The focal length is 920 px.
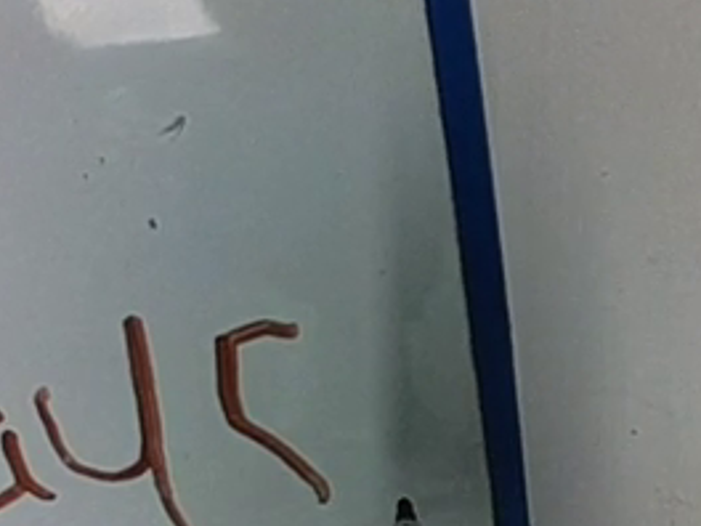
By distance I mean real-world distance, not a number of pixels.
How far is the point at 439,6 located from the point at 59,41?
52mm

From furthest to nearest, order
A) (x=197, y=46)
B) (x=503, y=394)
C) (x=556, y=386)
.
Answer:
(x=556, y=386) → (x=503, y=394) → (x=197, y=46)

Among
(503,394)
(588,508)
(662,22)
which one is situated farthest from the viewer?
(662,22)

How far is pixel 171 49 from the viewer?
122 millimetres

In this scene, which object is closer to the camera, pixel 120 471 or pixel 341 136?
pixel 341 136

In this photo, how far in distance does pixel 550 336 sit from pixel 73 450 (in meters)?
0.165

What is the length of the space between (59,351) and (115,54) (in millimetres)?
48

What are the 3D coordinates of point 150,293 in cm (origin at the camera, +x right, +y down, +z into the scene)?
(-3.0, 0.4, 13.7)

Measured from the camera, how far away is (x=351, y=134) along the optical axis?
0.417ft

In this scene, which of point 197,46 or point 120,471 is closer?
point 197,46

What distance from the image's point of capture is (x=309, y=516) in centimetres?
15.3

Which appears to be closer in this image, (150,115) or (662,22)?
(150,115)

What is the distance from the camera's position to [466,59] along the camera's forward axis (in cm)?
12.3

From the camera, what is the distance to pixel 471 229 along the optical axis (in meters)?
0.133

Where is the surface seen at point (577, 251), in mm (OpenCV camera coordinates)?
(73, -5, 291)

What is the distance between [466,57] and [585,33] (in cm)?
25.0

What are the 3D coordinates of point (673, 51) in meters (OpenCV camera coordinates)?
(0.126, -0.086, 0.341)

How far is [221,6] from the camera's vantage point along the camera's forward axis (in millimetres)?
120

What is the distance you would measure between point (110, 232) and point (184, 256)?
1.2cm

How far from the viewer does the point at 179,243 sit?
13.4 cm

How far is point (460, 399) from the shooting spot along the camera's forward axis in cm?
14.4

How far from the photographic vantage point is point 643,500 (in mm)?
237

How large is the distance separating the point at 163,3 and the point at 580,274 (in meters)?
0.196
